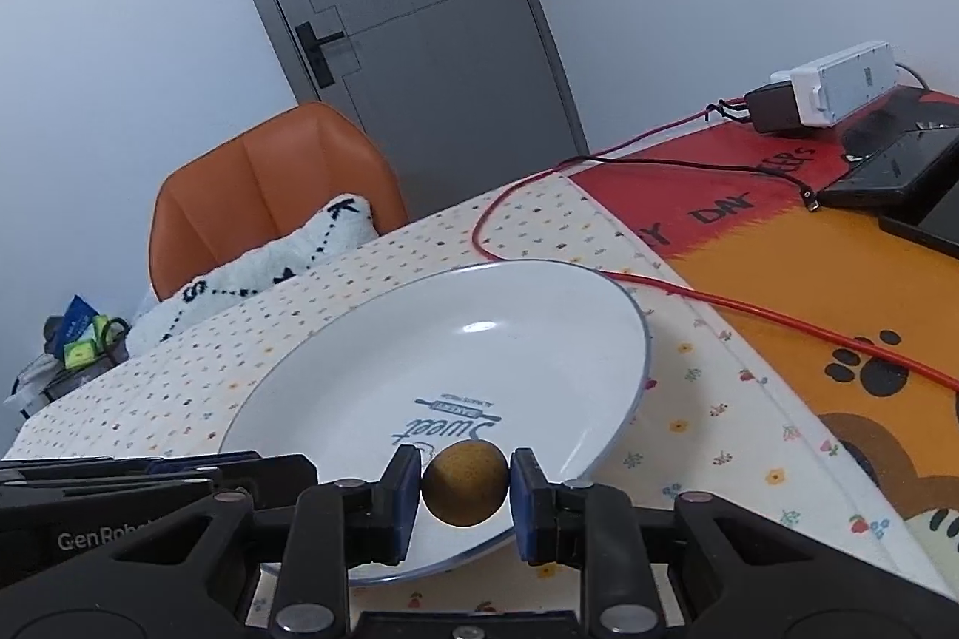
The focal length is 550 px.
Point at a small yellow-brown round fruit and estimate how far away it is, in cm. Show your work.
Position in the image: (465, 484)
Edge pixels: (465, 440), (465, 526)
Span in pixels = 526 − 440 = 86 px
Actual span ≈ 2.1 cm
Depth = focal length × actual span ÷ span in pixels = 550 × 2.1 ÷ 86 = 13.4 cm
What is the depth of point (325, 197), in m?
0.938
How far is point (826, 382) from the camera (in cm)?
19.9
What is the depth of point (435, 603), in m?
0.182
